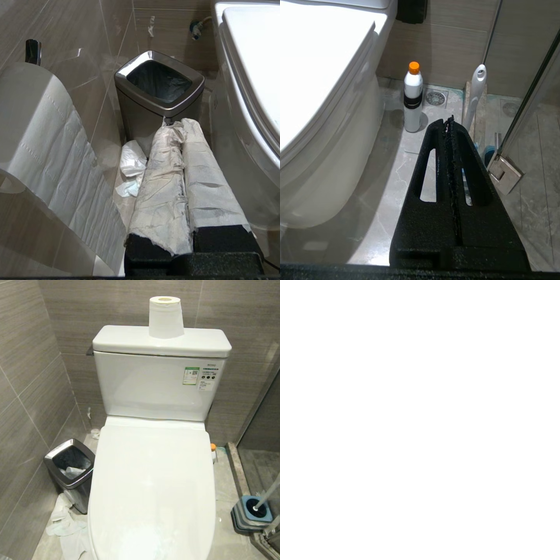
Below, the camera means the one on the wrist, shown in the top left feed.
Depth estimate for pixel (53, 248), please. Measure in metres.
0.466 m.
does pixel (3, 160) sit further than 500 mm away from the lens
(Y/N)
N
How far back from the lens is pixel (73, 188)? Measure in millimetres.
Its depth is about 300 mm.
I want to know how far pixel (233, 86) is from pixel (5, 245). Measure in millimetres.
Straight line: 464 mm.
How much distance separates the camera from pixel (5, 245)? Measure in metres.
Depth: 0.340 m.
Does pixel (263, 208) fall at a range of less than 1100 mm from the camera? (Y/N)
Y
